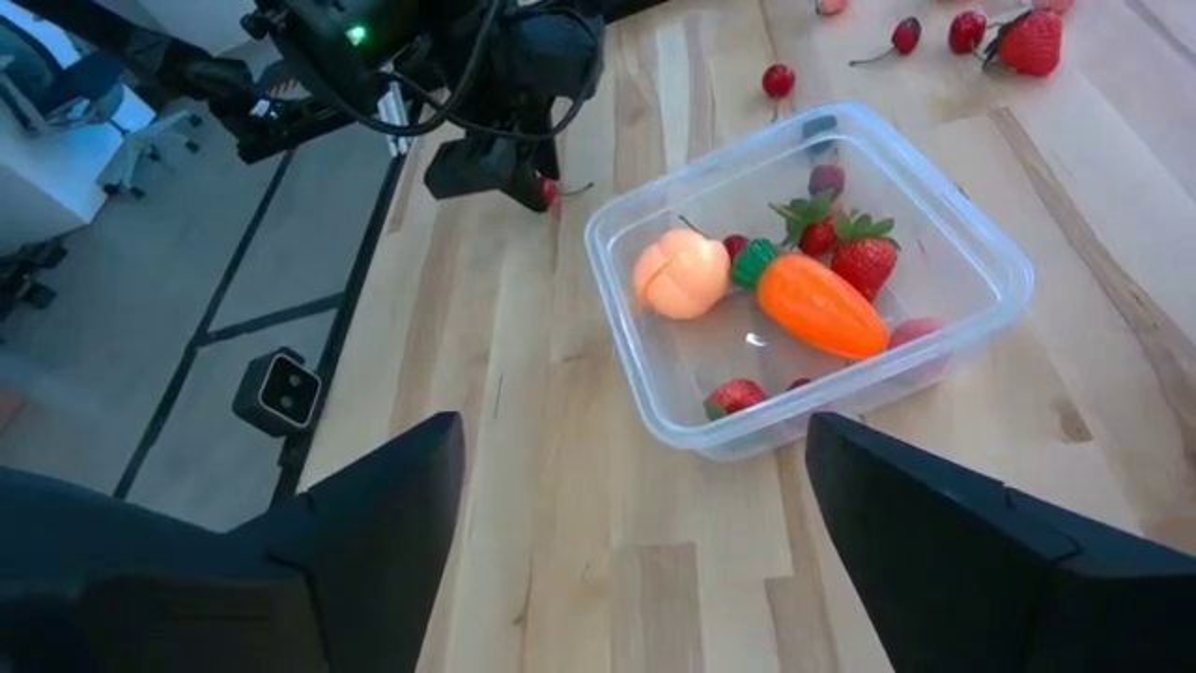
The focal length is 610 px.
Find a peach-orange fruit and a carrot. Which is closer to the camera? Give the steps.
Peach-orange fruit: pixel (683, 275), depth ≈ 33.6 cm
Carrot: pixel (819, 305), depth ≈ 29.9 cm
Compare the depths: 29.9 < 33.6
Closer: carrot
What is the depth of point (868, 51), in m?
0.454
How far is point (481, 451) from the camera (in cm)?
37.5
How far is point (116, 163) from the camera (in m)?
3.640
